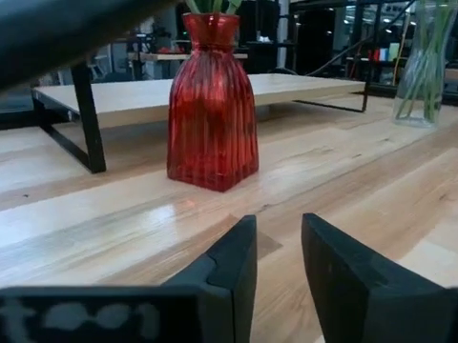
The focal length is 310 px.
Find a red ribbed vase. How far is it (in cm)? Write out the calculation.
Position in the image: (211, 105)
Edge pixels: (169, 96), (253, 96)
Size in the image = 253 - 169 = 84 px
Actual size ~ 5.7 cm
Distance from the camera = focal length * actual size / size in the image = 310 * 5.7 / 84 = 21.0 cm
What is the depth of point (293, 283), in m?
0.122
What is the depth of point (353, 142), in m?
0.291
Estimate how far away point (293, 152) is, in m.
0.265
